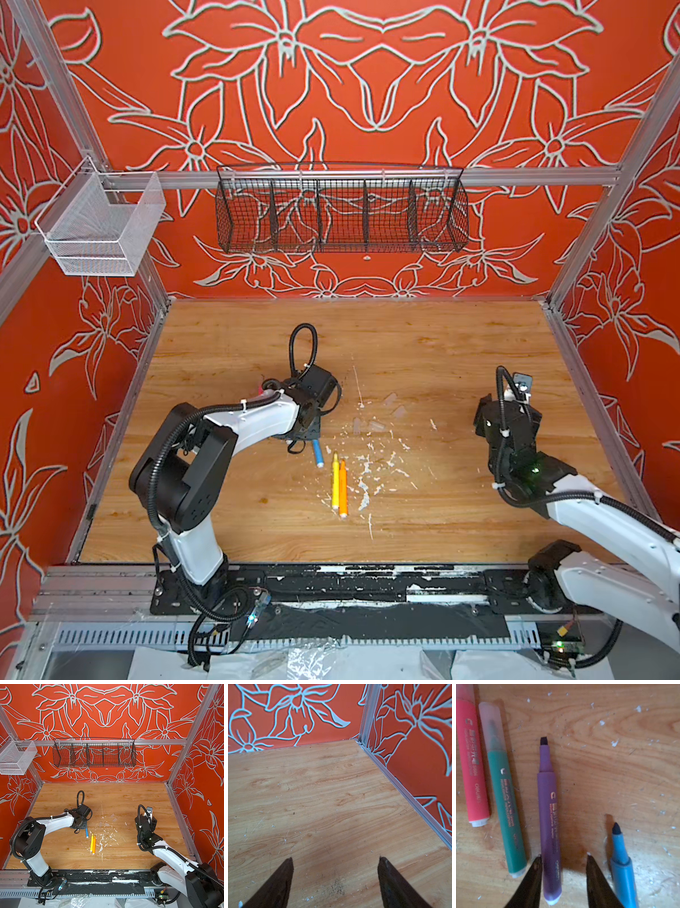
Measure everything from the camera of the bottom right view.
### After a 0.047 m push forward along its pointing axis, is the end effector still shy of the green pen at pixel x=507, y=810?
No.

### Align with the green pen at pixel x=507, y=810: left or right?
Left.

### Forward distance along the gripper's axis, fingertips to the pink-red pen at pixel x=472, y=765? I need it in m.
0.044 m.

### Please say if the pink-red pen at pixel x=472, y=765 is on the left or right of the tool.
Left.

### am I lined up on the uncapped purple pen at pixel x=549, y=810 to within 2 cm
No.

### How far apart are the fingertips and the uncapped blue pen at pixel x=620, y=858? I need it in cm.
4.4 cm.

